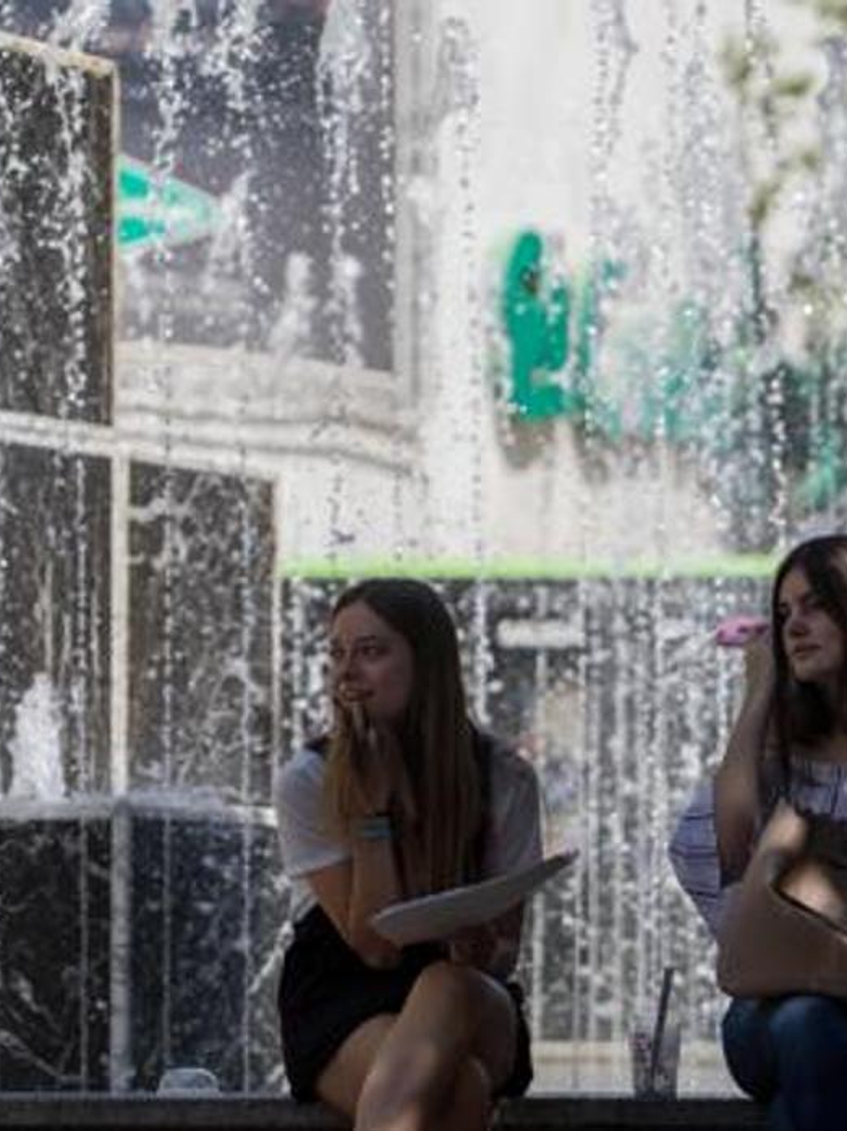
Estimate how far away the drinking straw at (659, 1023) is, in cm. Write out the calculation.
Opposite edges: (668, 967), (651, 1095)
Real size ≈ 20.0 cm
Size in the image = √((668 - 651)² + (1095 - 967)²) = 129 px
Focal length ≈ 5290 px
Distance from the camera = focal length × real size / size in the image = 5290 × 20.0 / 129 = 820.2 cm
